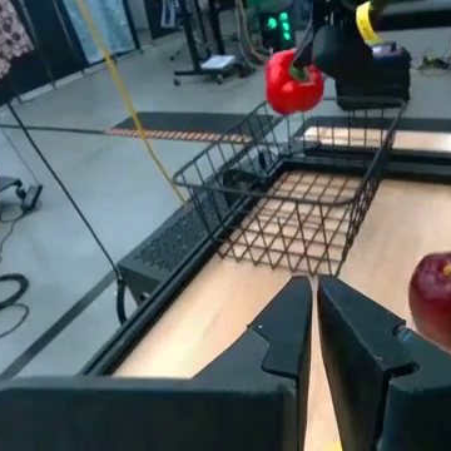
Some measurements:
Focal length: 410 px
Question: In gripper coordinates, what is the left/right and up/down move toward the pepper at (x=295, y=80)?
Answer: right by 1.1 cm; up by 5.8 cm

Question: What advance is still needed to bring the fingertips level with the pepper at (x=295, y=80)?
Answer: approx. 42.3 cm

